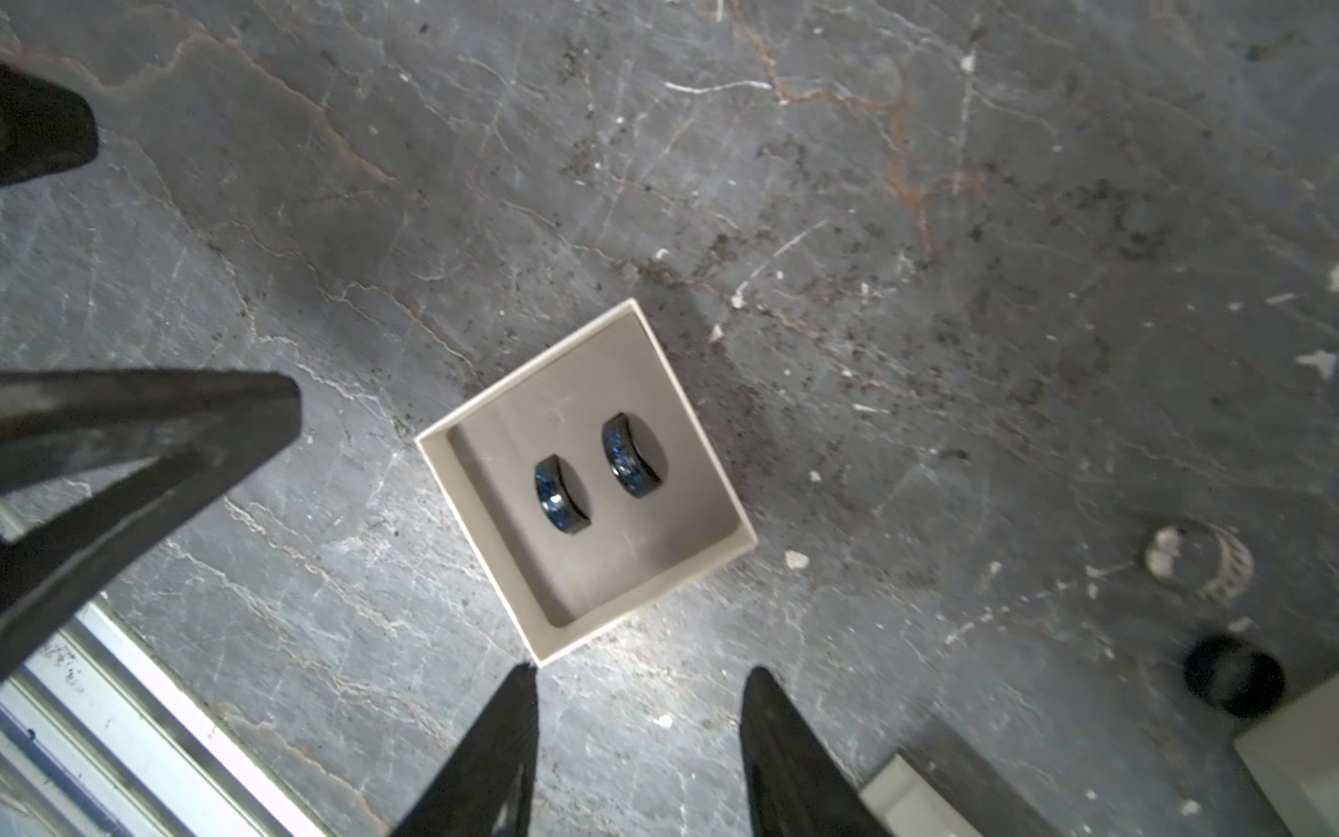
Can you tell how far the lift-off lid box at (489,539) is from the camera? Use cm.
15.9 centimeters

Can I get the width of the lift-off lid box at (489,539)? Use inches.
3.3 inches

